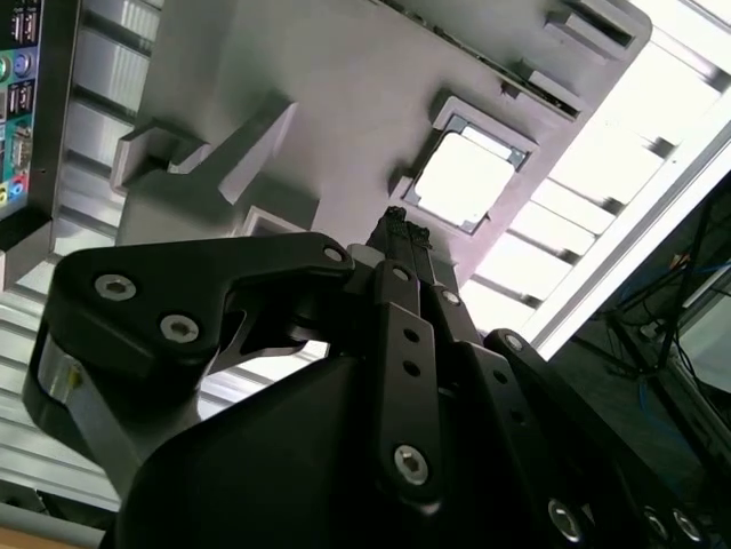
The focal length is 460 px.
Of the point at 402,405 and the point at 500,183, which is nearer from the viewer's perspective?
the point at 402,405

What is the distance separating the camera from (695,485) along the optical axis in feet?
5.632

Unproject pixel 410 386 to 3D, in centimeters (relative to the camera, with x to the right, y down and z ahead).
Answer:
(0.8, 2.0, 7.9)

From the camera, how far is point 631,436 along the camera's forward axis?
5.163 ft

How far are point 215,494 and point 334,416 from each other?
0.077ft

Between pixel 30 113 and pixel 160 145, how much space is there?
65mm

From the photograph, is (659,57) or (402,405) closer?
(402,405)

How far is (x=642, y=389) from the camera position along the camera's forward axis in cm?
145.8

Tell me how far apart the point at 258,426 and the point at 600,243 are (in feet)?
0.909

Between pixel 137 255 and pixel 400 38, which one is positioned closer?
pixel 137 255

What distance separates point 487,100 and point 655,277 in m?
1.219

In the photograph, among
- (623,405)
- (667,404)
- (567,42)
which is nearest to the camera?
(567,42)

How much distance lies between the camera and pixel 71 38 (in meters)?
0.217

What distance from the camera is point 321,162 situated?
258 millimetres

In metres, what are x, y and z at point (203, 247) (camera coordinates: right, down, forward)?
(-0.033, -0.005, 0.093)

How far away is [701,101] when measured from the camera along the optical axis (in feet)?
0.781

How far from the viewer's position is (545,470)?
72mm

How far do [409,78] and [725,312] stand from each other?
1.296 metres

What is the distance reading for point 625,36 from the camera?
198 millimetres

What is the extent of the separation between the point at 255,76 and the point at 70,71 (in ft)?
0.302

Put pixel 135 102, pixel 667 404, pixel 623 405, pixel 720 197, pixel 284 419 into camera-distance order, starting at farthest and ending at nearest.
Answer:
1. pixel 623 405
2. pixel 720 197
3. pixel 667 404
4. pixel 135 102
5. pixel 284 419

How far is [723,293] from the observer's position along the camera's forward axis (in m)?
1.112

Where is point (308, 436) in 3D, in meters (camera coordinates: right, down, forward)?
(-0.008, 0.025, 0.068)
